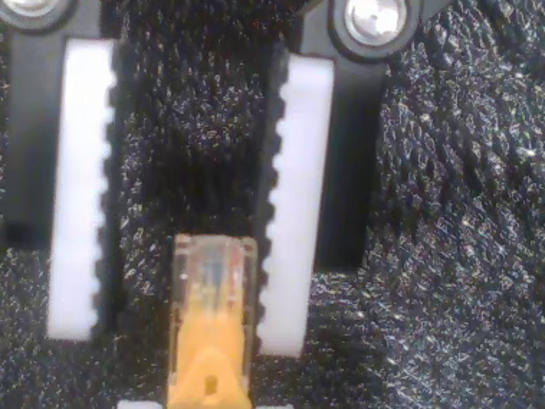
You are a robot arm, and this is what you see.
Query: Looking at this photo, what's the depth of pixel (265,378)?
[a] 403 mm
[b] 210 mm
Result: a
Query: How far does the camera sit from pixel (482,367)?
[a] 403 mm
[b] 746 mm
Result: a
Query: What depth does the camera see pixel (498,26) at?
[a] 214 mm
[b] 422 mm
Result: b
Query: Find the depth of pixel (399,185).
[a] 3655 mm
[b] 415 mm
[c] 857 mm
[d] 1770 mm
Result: b
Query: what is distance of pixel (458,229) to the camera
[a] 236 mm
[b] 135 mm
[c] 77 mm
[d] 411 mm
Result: d
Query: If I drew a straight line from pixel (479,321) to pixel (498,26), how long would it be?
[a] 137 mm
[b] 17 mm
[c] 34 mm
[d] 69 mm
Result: a
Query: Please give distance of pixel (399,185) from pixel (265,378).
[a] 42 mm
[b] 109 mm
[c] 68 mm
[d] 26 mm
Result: b
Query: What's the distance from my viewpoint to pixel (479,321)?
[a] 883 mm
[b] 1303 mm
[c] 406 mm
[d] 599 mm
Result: c
